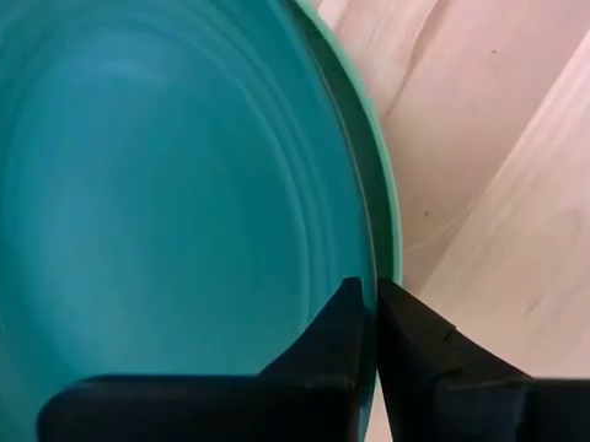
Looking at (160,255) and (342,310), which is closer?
(342,310)

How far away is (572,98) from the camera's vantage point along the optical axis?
0.440 ft

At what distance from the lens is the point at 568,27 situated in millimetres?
132

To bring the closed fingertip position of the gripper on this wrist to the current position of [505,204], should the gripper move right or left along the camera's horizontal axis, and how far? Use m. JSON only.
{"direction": "right", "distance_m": 0.062}

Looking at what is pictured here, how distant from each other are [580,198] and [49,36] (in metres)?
0.210

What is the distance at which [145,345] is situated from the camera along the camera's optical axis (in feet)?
0.585

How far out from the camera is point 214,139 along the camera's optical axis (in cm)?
15.1

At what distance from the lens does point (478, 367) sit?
0.190 ft

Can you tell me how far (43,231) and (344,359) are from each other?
0.177 meters

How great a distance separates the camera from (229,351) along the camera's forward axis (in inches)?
6.30

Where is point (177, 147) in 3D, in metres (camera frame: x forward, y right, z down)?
(0.157, -0.045, -0.028)

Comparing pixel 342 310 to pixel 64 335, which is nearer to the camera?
pixel 342 310

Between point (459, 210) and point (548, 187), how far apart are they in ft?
0.108

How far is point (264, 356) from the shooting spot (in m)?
0.152

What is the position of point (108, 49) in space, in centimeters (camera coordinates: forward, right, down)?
(15.6, -7.0, -6.5)

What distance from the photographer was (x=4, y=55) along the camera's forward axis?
0.557 feet

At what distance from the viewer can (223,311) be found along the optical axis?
6.35 inches

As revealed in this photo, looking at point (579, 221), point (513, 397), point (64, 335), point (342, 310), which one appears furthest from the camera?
point (64, 335)

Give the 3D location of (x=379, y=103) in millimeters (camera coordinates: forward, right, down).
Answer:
(160, 34, -48)

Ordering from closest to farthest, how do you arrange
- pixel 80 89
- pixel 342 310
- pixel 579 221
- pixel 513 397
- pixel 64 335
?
pixel 513 397
pixel 342 310
pixel 579 221
pixel 80 89
pixel 64 335

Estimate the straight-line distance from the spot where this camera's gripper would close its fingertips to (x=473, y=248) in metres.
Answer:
0.068

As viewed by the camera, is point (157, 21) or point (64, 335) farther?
point (64, 335)

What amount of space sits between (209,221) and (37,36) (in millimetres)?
99

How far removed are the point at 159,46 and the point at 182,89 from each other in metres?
0.017

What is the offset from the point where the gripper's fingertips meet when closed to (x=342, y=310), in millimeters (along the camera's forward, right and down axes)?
(-26, -9, -2)

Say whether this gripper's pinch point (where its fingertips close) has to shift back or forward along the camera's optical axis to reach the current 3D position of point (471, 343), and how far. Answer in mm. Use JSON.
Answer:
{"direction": "back", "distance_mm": 41}

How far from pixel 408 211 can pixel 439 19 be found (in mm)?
75
